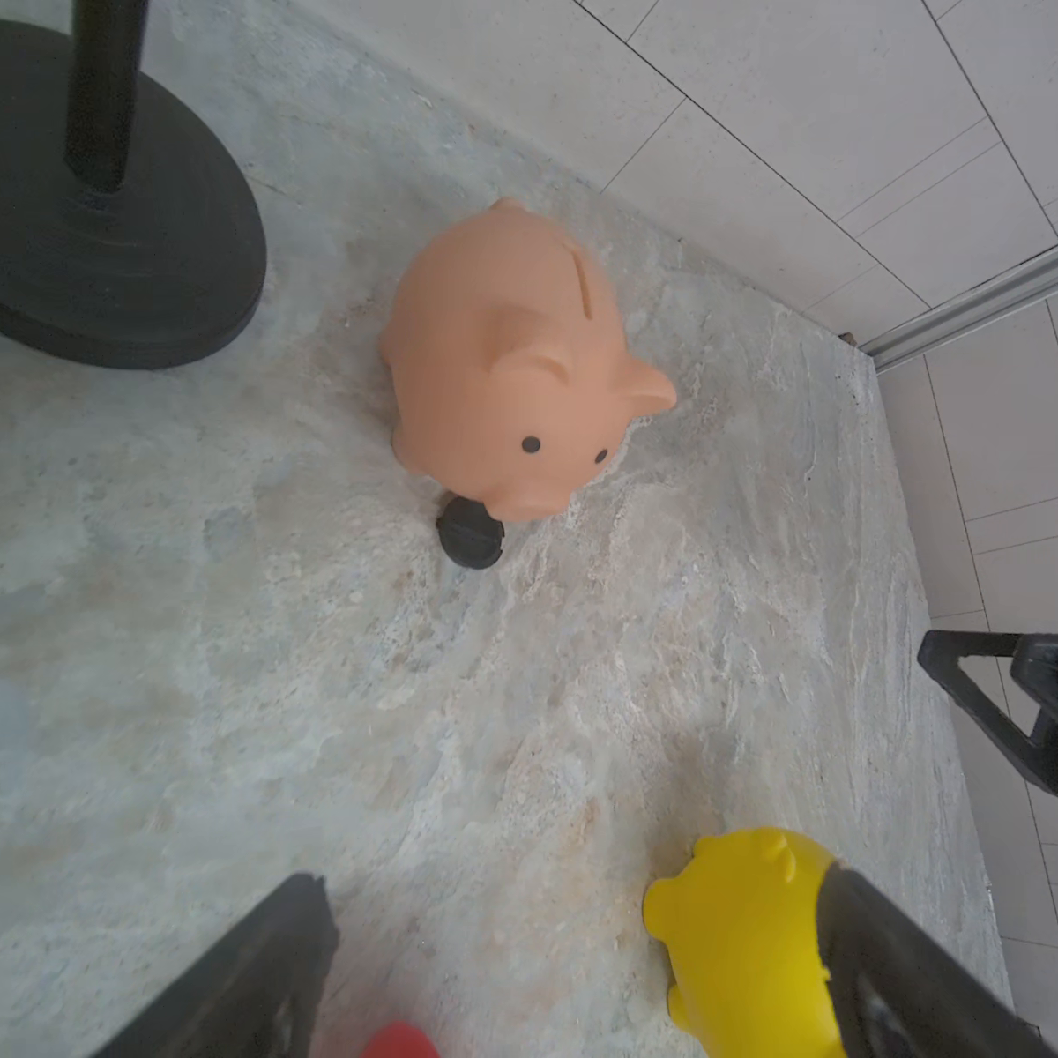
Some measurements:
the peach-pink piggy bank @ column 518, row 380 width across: 11.1 centimeters
